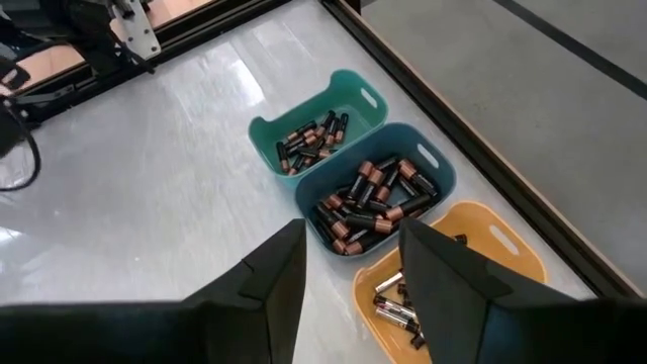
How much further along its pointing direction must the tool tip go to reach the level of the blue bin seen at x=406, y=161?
0.269 m
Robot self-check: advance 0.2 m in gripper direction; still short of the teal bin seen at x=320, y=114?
yes
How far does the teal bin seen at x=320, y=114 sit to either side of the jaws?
left: 0.014 m
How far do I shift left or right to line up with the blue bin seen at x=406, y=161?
right: 0.085 m
